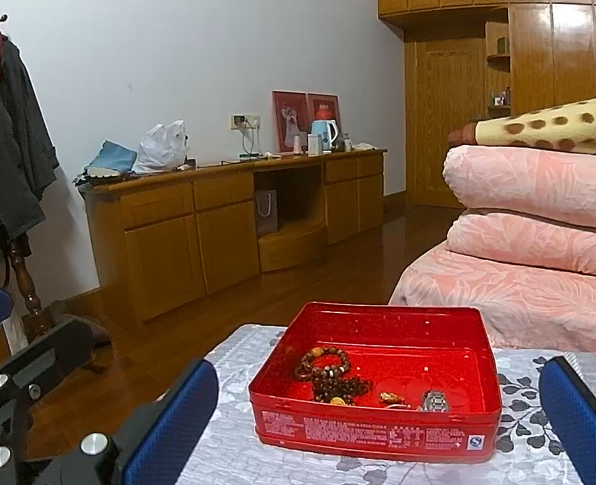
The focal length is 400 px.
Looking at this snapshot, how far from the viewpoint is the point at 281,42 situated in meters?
2.62

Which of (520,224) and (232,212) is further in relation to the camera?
(232,212)

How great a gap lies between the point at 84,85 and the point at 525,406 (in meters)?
2.13

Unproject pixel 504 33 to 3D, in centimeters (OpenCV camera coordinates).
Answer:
(177.2, -195.1, 285.4)

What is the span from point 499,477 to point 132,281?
1.60 meters

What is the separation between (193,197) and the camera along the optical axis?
5.837 ft

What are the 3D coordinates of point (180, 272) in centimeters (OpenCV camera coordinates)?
(-55.2, 13.3, 177.8)

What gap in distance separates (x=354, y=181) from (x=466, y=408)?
7.975 ft

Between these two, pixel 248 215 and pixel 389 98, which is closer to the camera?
pixel 248 215

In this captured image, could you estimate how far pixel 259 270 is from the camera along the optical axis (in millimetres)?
2168

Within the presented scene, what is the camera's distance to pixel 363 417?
1.079 feet

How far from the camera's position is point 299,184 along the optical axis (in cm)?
255.5

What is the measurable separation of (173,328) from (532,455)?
165.4 cm

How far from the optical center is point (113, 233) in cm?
160.8

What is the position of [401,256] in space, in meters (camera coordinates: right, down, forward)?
(0.658, 0.092, 2.455)

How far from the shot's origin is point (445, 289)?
2.855 feet

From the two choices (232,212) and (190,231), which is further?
(232,212)

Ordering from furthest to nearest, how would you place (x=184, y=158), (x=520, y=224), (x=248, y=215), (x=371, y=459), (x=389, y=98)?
(x=389, y=98) > (x=248, y=215) > (x=184, y=158) > (x=520, y=224) > (x=371, y=459)

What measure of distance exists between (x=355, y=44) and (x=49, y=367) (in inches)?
145.04

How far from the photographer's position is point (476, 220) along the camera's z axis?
1.00 m

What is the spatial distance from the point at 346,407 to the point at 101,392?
4.335ft

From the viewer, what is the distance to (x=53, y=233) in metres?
1.69

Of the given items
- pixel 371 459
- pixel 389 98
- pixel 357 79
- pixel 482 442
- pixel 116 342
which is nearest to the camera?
pixel 482 442
